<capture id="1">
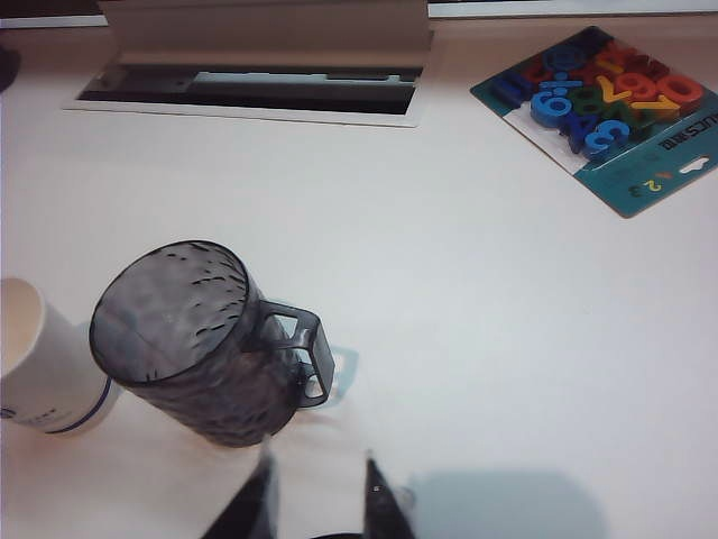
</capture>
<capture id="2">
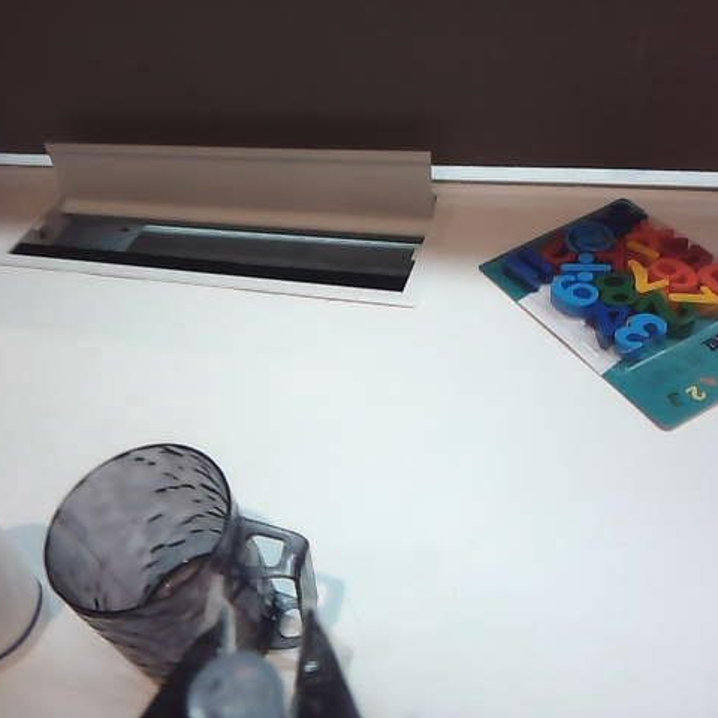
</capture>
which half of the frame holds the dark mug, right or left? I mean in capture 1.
left
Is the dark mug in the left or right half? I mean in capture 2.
left
